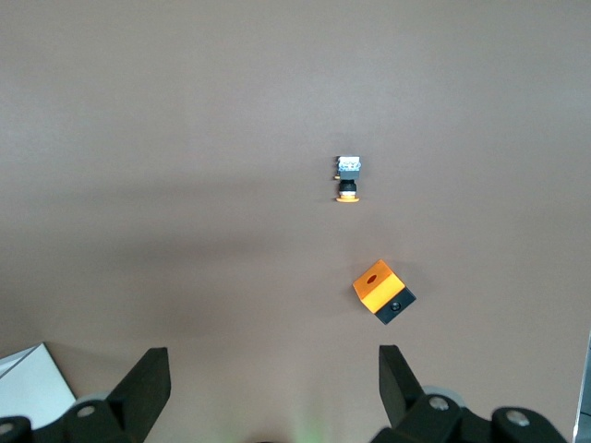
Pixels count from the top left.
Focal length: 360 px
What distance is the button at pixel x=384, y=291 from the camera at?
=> 593 mm
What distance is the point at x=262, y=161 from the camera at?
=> 612 mm
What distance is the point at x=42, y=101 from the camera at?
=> 571 mm
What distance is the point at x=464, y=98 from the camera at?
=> 604 mm
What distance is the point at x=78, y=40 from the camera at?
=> 554 mm
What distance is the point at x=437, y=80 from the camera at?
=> 595 mm
